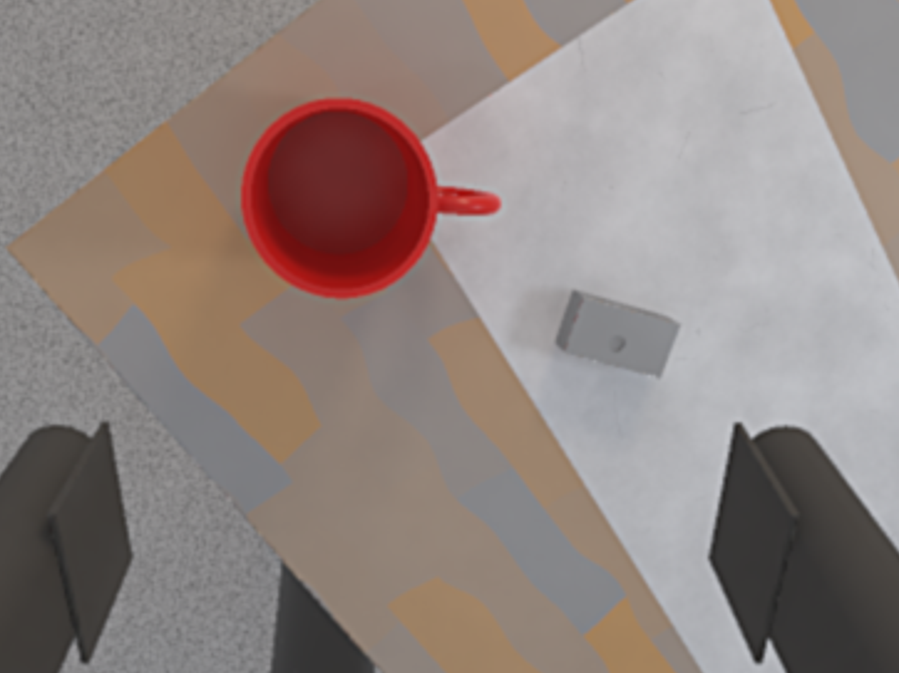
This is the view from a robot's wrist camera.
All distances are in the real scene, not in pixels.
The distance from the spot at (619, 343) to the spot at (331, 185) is 8.0 inches.
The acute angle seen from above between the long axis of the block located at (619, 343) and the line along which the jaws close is 16 degrees.
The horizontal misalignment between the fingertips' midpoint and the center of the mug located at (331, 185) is 0.4 inches.
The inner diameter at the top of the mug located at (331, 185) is 3.4 inches.
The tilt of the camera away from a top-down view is 15 degrees.
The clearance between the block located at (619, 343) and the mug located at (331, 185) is 3.4 inches.
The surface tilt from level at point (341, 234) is 0 degrees.
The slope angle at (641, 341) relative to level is 0 degrees.
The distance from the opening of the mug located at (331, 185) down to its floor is 4.4 inches.
